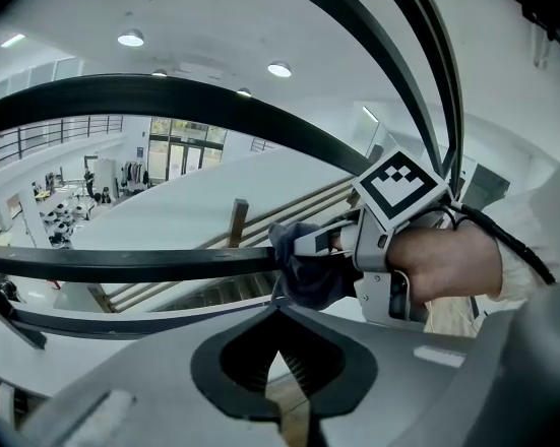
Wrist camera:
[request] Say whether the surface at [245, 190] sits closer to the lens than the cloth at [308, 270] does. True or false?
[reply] False
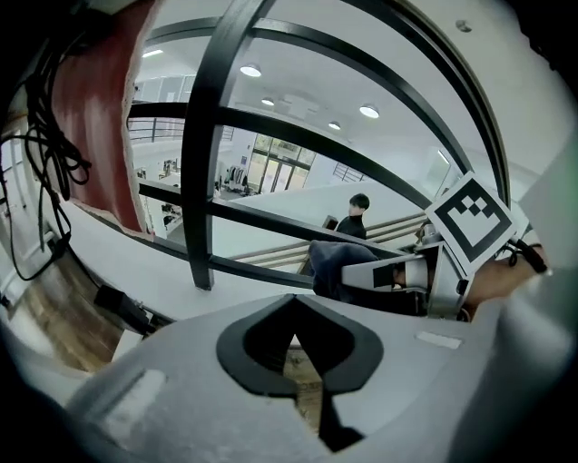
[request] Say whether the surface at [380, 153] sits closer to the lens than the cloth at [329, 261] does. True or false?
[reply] False
